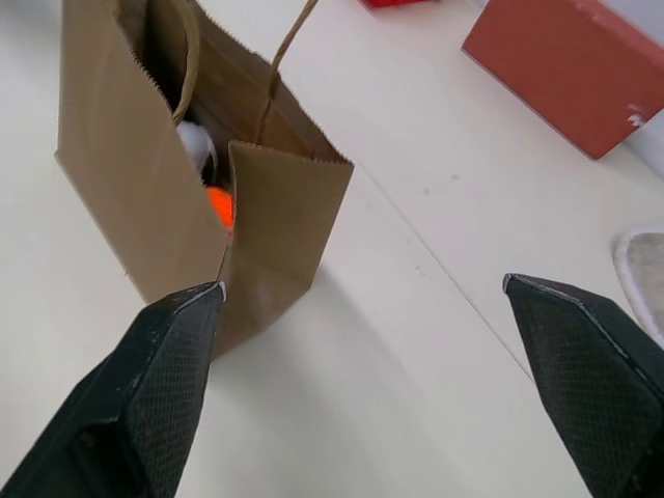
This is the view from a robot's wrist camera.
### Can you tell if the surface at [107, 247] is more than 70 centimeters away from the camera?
No

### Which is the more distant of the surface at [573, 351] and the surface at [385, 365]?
surface at [385, 365]

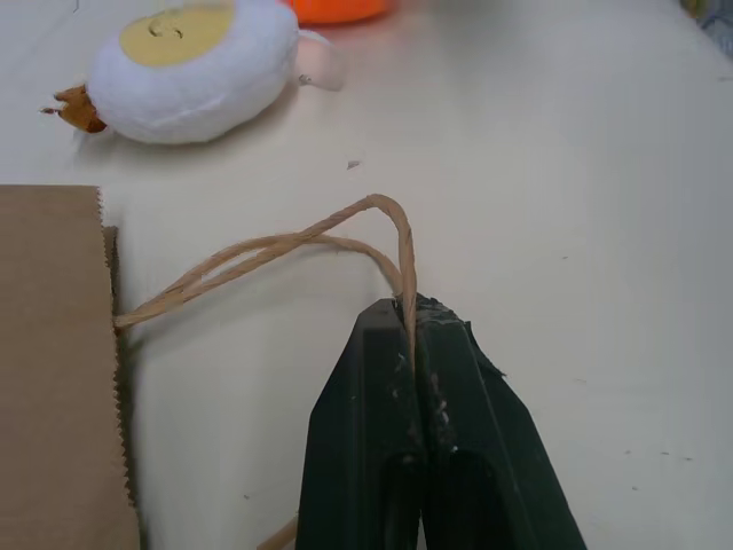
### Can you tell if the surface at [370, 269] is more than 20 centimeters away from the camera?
No

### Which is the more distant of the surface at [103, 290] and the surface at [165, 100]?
surface at [165, 100]

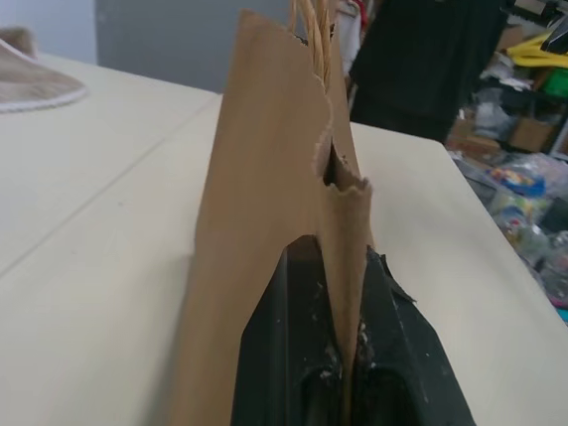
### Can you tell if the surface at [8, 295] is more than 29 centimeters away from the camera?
No

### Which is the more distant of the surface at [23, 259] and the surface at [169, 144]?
surface at [169, 144]

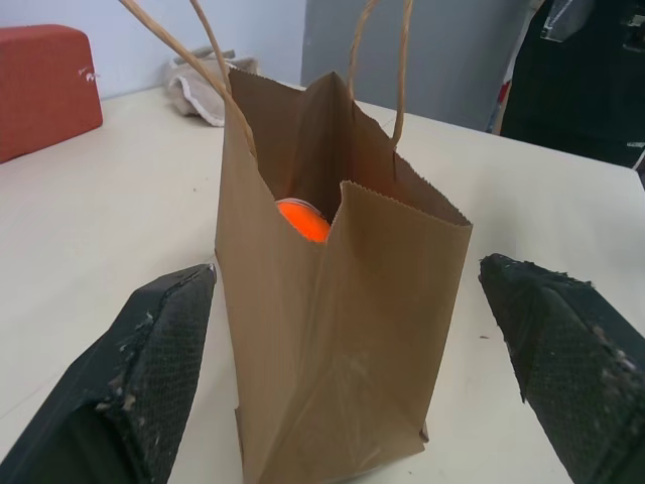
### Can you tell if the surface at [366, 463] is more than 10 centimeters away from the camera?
Yes

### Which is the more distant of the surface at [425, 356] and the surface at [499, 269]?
surface at [425, 356]

